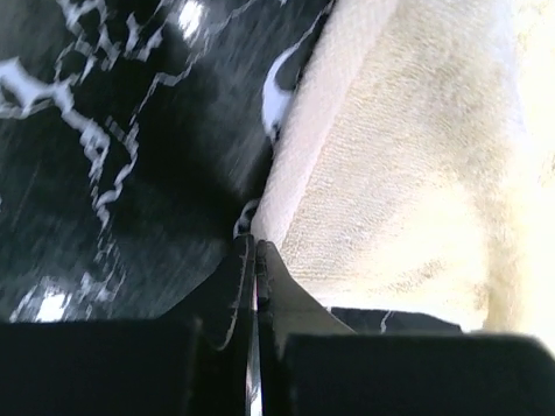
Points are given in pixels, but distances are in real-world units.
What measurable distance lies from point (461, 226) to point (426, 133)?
48mm

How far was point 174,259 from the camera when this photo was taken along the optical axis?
151 mm

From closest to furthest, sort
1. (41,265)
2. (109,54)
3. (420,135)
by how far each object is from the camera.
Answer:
(109,54), (41,265), (420,135)

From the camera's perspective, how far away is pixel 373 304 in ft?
0.632

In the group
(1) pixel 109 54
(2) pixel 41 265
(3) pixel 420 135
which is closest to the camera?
(1) pixel 109 54

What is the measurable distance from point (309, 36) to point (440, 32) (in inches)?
1.67

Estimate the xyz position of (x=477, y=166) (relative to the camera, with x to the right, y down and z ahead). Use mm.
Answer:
(73, -15, 168)

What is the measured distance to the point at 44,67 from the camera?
0.351ft

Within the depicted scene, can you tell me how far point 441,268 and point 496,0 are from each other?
0.345 feet

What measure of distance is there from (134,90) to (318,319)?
76 millimetres

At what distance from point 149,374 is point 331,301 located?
155 millimetres

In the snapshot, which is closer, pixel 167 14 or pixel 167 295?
pixel 167 14

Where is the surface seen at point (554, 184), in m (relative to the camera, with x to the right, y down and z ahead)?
(0.116, -0.010, 0.193)

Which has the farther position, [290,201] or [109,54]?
[290,201]

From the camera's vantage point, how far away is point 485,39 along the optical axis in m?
0.144

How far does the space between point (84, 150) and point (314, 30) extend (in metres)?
0.072

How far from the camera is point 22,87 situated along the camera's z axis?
10.8 centimetres

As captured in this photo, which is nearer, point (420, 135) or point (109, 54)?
point (109, 54)

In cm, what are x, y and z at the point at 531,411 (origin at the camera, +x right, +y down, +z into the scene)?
(1.7, 1.4, 3.1)

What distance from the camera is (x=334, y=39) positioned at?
128 millimetres

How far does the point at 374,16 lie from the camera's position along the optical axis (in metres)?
0.129

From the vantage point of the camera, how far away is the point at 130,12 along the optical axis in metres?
0.107

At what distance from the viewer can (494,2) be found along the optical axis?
139mm
